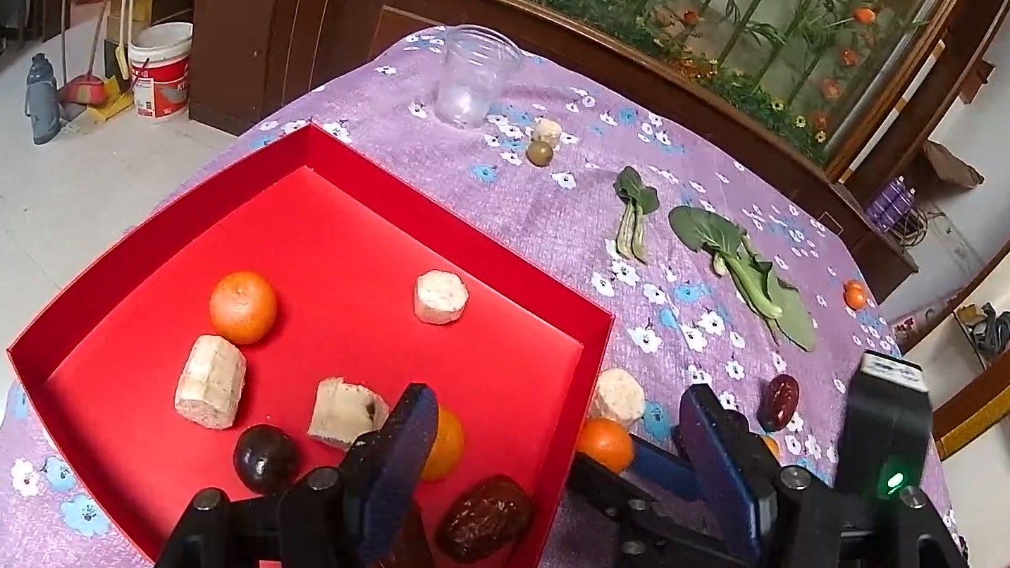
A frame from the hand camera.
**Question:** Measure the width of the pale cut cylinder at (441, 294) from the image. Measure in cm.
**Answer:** Around 2.9cm across.

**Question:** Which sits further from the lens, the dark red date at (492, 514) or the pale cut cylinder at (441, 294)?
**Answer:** I think the pale cut cylinder.

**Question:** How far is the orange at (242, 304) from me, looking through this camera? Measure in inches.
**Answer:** Around 5.9in.

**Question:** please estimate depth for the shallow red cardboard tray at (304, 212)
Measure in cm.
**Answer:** Somewhere near 22.8cm.

